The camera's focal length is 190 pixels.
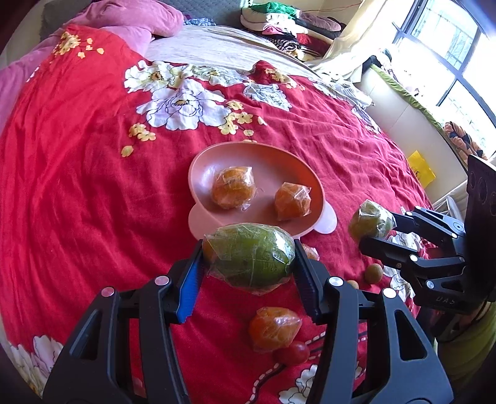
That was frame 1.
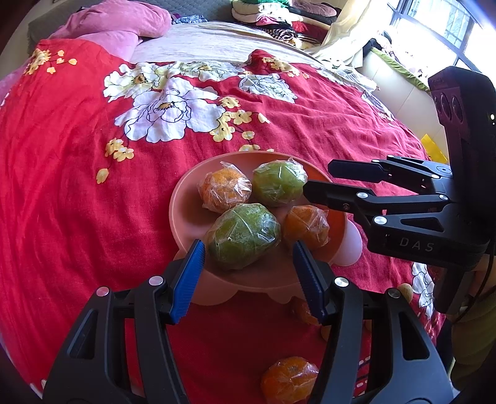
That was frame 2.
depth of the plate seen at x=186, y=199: 15 cm.
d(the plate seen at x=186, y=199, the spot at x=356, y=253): 15 cm.
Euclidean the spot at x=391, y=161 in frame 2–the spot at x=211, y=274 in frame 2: 17 cm.
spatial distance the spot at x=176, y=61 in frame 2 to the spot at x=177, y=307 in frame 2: 45 cm.
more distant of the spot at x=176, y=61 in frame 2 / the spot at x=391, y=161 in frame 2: The spot at x=176, y=61 in frame 2.
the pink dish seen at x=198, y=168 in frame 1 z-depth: 19 cm.
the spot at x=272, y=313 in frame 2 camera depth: 12 cm.
